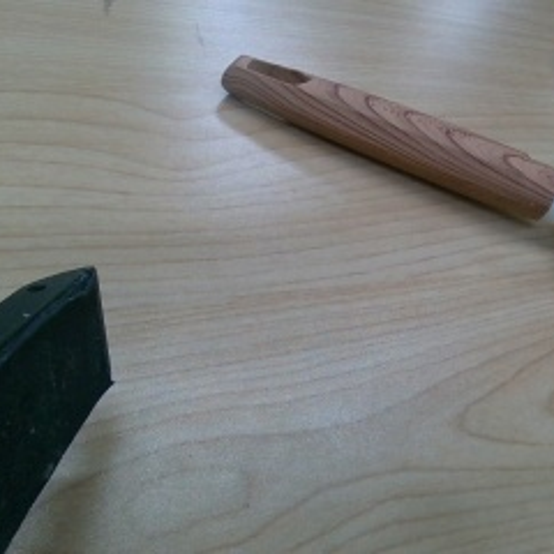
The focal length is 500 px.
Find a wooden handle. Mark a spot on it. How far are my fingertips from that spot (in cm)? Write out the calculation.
Where the fingertips would meet: pixel (345, 310), depth ≈ 11.4 cm
Wooden handle: pixel (437, 151), depth ≈ 16.2 cm
Ahead = object depth - fingertip depth = 16.2 - 11.4 = 4.8 cm
Right of the fingertips ≈ 3.4 cm
Down from the fingertips ≈ -4.8 cm
Total distance = √(ahead² + right² + down²) = √(4.8² + 3.4² + (-4.8)²) = 7.6 cm
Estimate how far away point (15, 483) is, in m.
0.062
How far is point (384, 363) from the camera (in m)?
0.128
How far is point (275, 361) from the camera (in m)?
0.121
